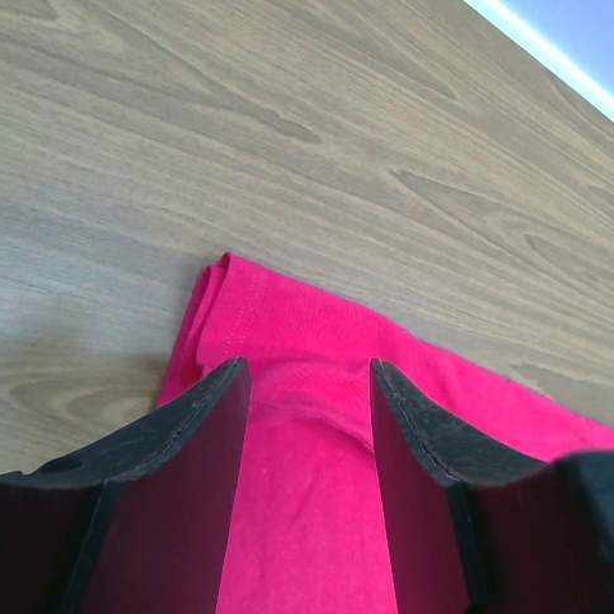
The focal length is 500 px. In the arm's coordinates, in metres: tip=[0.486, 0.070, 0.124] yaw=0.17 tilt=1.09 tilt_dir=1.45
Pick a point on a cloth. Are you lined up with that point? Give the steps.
Cloth: at (306, 540)
Spot straight below the gripper: (209, 373)
Offset right in the picture ≈ 0.054 m
Offset up in the picture ≈ -0.087 m
Picture right, in the arm's axes = (cos(yaw), sin(yaw)) = (cos(0.17), sin(0.17)) = (0.986, 0.169)
Picture up, in the arm's axes = (-sin(yaw), cos(yaw)) = (-0.169, 0.986)
Move = offset right × picture right + offset up × picture up = 0.054 × (0.986, 0.169) + (-0.087) × (-0.169, 0.986) = (0.068, -0.077) m
Target = tip + move = (0.486, 0.070) + (0.068, -0.077) = (0.554, -0.007) m
Distance to move = √(0.068² + (-0.077)²) = 0.103 m
Lined up (within 0.02 m)? 0.103 ≥ 0.02, so no
